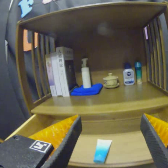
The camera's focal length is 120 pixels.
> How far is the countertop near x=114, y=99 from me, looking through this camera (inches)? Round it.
Around 18 inches.
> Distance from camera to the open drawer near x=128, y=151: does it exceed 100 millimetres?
Yes.
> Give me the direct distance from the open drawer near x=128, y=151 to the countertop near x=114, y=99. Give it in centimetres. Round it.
Around 24 centimetres.
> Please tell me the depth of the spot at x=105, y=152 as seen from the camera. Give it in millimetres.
Around 294 millimetres.
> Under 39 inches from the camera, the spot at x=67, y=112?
Yes.
